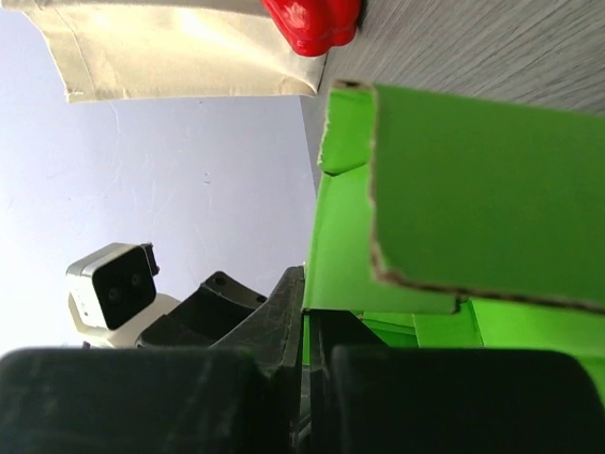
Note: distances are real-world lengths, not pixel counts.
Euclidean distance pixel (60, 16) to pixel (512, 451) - 42.5 cm.
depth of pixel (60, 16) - 34.6 cm.
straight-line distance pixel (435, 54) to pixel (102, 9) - 28.0 cm.
